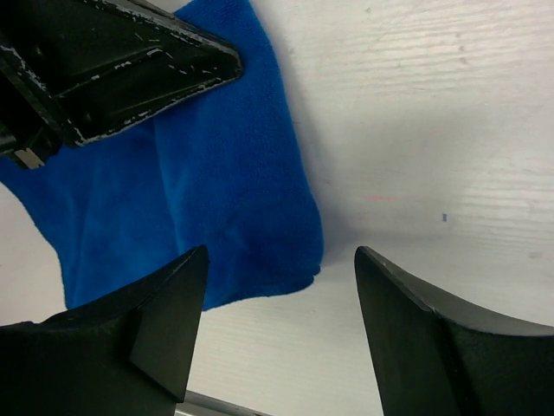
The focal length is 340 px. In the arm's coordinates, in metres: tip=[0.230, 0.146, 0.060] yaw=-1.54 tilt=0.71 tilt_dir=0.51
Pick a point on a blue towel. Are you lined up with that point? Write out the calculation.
Blue towel: pixel (209, 173)
Spot straight below the gripper: (298, 238)
Error right in the picture ≈ -0.046 m
Error up in the picture ≈ 0.031 m
Picture right, in the arm's axes = (cos(yaw), sin(yaw)) = (cos(-1.54), sin(-1.54)) = (0.031, -1.000)
Picture up, in the arm's axes = (-sin(yaw), cos(yaw)) = (1.000, 0.031)
Move = error right * picture right + error up * picture up = -0.046 * (0.031, -1.000) + 0.031 * (1.000, 0.031) = (0.030, 0.047) m
New position = tip + move = (0.230, 0.146) + (0.030, 0.047) = (0.260, 0.193) m
Length of the move = sqrt(0.030^2 + 0.047^2) = 0.056 m
Lined up (within 0.02 m)? 0.056 >= 0.02, so no
